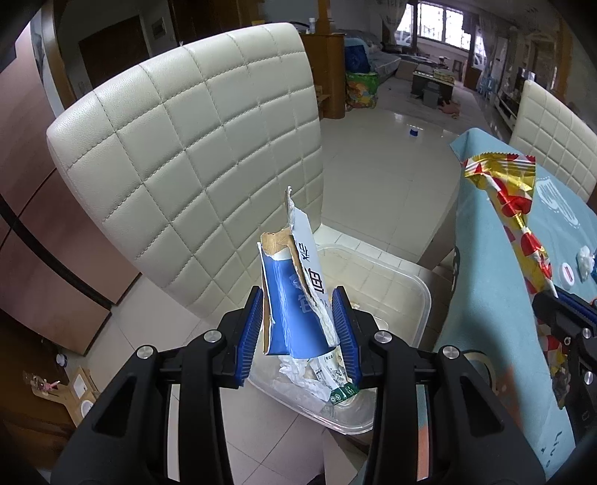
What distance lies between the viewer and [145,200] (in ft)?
0.67

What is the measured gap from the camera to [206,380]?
55 mm

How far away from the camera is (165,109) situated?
188 mm

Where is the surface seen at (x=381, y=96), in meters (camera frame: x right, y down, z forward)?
(1.084, -1.859, 2.418)

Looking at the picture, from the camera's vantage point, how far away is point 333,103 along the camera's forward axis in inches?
73.75

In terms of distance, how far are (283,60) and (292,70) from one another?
0.078 feet

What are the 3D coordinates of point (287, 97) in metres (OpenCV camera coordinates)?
(-0.017, -0.220, 0.308)

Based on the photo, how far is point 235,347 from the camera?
0.07 metres

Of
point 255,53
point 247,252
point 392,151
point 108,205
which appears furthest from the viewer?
point 392,151

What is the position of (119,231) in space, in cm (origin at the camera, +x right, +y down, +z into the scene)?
(-18.5, -0.9, 18.6)

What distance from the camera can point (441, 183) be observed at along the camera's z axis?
54.23 inches

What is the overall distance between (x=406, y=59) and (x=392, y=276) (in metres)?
4.89

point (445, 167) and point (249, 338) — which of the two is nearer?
point (249, 338)

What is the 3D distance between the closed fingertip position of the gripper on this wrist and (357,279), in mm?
319

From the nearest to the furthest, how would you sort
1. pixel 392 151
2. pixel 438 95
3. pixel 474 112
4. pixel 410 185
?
1. pixel 410 185
2. pixel 392 151
3. pixel 438 95
4. pixel 474 112

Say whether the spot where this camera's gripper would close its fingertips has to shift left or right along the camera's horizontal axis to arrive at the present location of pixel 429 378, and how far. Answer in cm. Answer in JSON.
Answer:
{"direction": "right", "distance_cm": 4.6}

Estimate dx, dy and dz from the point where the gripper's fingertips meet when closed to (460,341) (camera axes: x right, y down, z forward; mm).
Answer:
(150, 58, 26)

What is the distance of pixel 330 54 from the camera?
4.846 ft

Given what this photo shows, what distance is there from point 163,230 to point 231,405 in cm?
84.4

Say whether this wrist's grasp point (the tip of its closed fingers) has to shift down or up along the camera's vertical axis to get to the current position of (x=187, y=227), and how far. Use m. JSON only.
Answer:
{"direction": "up", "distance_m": 0.050}

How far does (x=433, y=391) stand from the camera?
5.6 cm

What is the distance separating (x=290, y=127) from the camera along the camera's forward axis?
0.34 meters

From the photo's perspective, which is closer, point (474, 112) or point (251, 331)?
point (251, 331)

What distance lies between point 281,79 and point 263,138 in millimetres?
98

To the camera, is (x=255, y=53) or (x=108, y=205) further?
(x=255, y=53)

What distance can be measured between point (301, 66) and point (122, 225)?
1.112ft

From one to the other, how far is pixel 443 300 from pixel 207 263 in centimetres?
52.1
